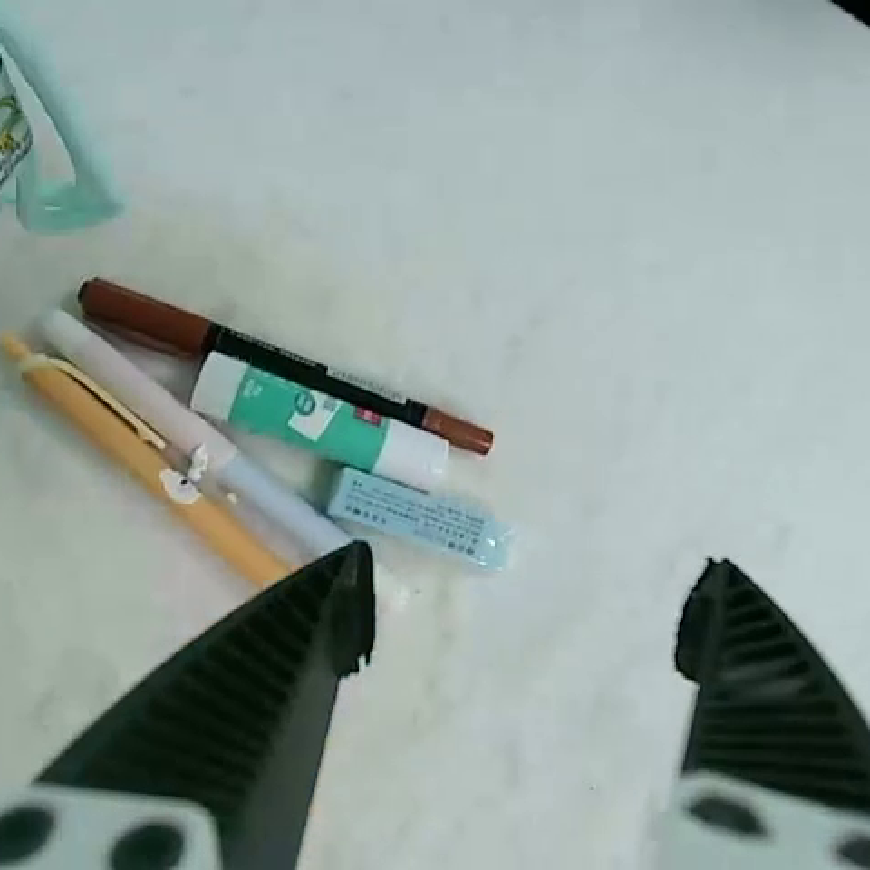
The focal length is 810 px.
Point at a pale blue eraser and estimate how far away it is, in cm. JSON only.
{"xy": [417, 517], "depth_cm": 26.4}
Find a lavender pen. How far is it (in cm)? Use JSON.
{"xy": [218, 472], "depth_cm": 25.0}
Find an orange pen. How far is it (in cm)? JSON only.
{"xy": [127, 444], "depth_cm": 24.5}
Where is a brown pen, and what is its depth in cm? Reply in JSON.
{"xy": [265, 354], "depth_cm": 25.7}
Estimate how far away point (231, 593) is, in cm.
25.1
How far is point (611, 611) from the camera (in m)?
0.28
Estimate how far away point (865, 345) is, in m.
0.33
